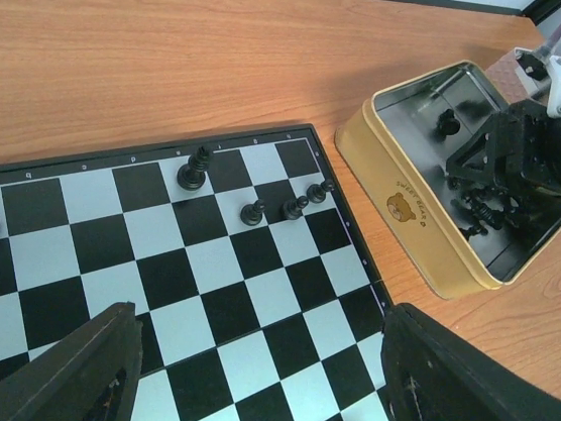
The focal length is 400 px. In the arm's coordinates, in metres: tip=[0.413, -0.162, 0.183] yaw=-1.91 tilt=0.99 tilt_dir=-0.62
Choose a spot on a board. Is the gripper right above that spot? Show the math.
Board: at (261, 315)
Going straight down, the gripper lands at: (158, 369)
Offset right in the image ≈ 0.062 m
Offset up in the image ≈ 0.034 m
Image right, in the arm's axes = (cos(yaw), sin(yaw)) = (cos(-1.91), sin(-1.91)) = (-0.333, -0.943)
Image up, in the arm's axes = (-sin(yaw), cos(yaw)) = (0.943, -0.333)
Move = offset right * image right + offset up * image up = 0.062 * (-0.333, -0.943) + 0.034 * (0.943, -0.333) = (0.011, -0.070) m
Goal = tip + move = (0.413, -0.162) + (0.011, -0.070) = (0.424, -0.232) m
Length of the move = sqrt(0.011^2 + (-0.070)^2) = 0.071 m
Lined up (within 0.02 m)? 0.071 >= 0.02, so no
